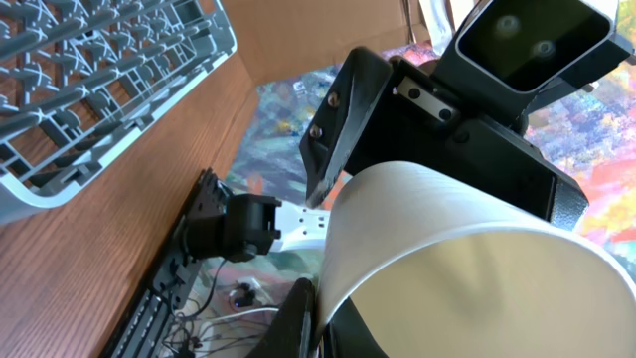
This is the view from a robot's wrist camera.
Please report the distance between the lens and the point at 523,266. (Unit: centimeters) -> 10.6 centimeters.
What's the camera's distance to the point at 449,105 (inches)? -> 6.6 inches.
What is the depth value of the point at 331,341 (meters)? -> 0.062 meters.
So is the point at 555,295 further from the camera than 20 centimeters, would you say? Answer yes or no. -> No.
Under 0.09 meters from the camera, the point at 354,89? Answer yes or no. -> No.
